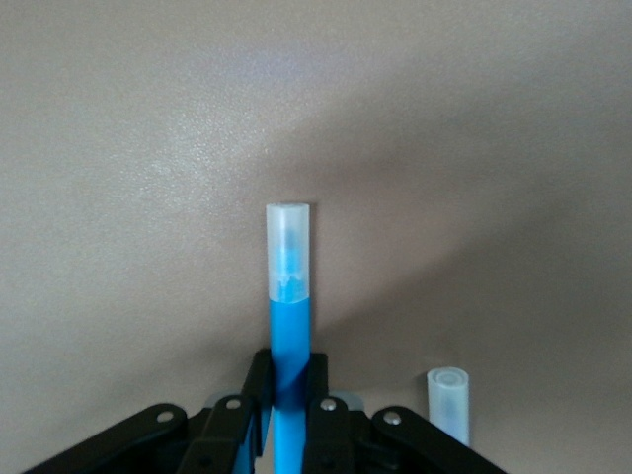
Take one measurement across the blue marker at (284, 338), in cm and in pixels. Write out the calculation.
Physical span ≈ 1.5 cm
Endpoints: (271, 338), (309, 338)
Span in pixels = 309 − 271 = 38 px
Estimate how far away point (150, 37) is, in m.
0.136
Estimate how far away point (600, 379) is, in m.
0.153
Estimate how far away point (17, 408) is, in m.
0.170
